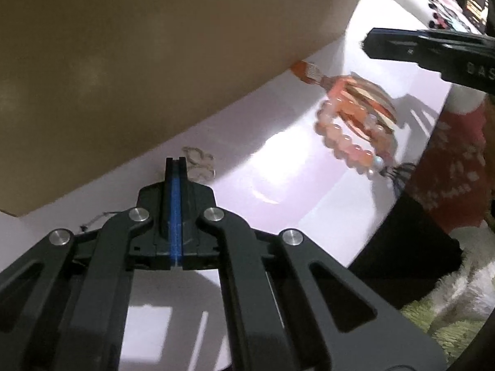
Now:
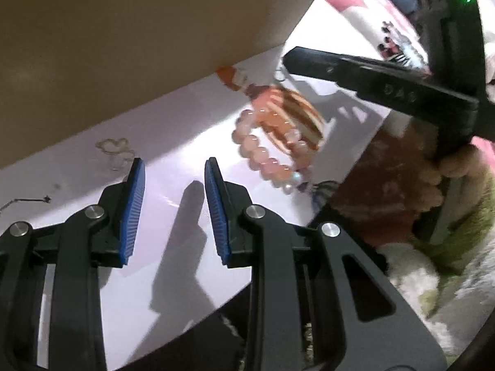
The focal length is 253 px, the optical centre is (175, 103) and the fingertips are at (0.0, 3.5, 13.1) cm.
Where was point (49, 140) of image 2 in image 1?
[132, 152]
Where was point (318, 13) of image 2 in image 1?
out of view
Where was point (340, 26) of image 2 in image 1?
[392, 8]
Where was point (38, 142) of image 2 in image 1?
[118, 155]
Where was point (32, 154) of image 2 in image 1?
[117, 166]
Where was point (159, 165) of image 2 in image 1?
[250, 164]
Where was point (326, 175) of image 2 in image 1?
[404, 157]
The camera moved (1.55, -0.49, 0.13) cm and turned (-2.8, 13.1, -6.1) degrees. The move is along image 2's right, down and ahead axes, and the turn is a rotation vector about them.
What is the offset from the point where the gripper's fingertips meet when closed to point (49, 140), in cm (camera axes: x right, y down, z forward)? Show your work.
Match in image 1: (132, 152)
Lens distortion: too large to triangulate
Depth by eye ≈ 12.1 cm
Right of the camera ≈ -6.7 cm
Down from the camera ≈ 2.0 cm
From the fingertips = (right, down, depth) - fingertips = (-6.7, 2.0, 12.1) - (0.0, 3.5, 13.1) = (-6.7, -1.5, -1.0) cm
Between the fingers? no
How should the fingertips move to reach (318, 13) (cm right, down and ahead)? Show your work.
Match in image 1: out of view, so can't triangulate
Depth by eye ≈ 24.2 cm
Right of the camera ≈ 16.3 cm
Down from the camera ≈ -10.3 cm
From the fingertips = (right, down, depth) - fingertips = (16.3, -10.3, 24.2) - (0.0, 3.5, 13.1) = (16.3, -13.8, 11.1) cm
Between the fingers? no
